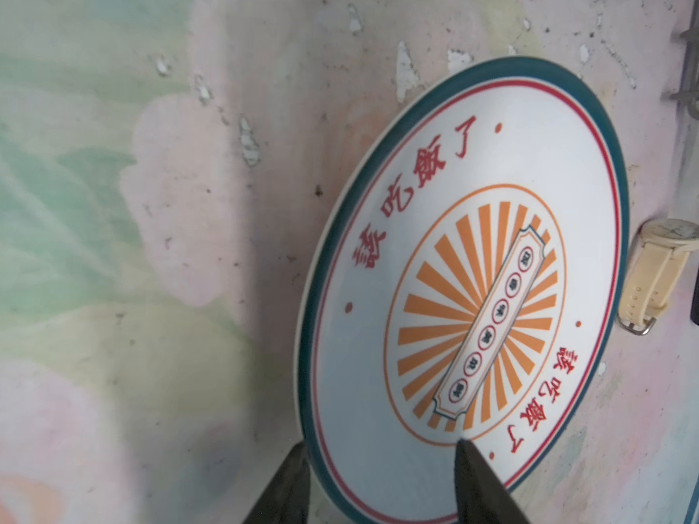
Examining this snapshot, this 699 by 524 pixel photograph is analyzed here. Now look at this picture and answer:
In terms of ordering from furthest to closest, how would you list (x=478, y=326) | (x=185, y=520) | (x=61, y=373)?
(x=478, y=326) > (x=185, y=520) > (x=61, y=373)

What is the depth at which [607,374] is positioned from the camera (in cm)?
23.6

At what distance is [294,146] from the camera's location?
0.327 ft

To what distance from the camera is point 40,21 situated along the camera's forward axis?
0.238 ft

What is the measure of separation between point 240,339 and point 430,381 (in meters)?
0.075

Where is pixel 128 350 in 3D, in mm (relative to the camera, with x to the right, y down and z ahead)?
(-56, 21, 92)

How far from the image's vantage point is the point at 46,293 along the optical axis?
0.082m

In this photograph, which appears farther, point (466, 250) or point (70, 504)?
point (466, 250)

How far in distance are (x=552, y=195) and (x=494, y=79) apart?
2.39 inches

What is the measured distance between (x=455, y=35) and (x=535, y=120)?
0.042 m

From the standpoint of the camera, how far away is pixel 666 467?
14.85 inches

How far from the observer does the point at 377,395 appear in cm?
11.7

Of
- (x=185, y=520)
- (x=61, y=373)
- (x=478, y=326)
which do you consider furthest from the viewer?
(x=478, y=326)

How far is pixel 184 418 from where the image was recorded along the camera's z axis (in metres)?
0.102

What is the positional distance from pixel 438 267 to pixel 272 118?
72 millimetres

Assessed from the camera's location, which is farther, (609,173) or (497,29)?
(609,173)

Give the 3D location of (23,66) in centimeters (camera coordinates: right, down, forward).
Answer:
(-6.5, -3.6, 7.3)

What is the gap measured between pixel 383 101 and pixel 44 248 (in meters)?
0.095

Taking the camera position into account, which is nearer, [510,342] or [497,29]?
[497,29]

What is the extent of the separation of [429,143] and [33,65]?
94 millimetres

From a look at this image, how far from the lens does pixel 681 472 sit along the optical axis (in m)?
0.417

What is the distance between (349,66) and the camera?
4.01 inches

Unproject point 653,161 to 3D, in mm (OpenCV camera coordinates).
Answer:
(194, -60, 201)
